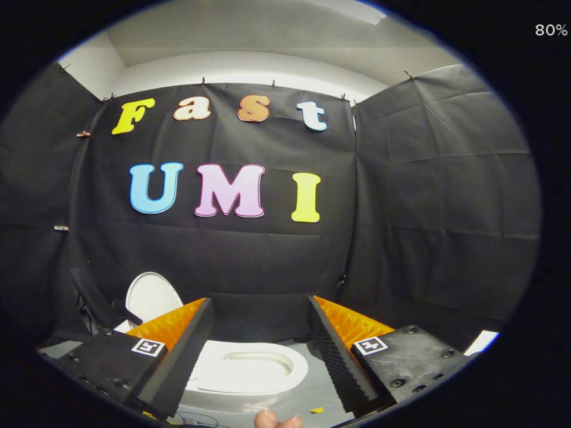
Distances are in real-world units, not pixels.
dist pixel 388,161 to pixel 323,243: 0.648 m.
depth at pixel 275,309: 1.020 m.
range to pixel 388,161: 0.892 m.
